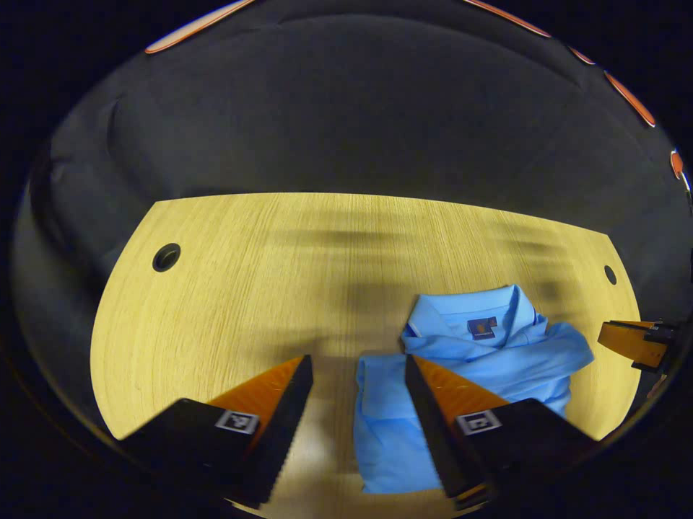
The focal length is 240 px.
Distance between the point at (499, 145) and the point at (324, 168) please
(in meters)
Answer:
That's roughly 0.279 meters.
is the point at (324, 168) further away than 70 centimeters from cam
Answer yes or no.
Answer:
No
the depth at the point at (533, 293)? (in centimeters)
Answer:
About 24.9 centimeters.
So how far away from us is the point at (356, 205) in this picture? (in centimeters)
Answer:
I'd say 35.0 centimeters.
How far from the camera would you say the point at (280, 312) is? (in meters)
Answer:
Roughly 0.242 meters from the viewpoint.
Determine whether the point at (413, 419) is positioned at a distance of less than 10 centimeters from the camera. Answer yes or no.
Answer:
No
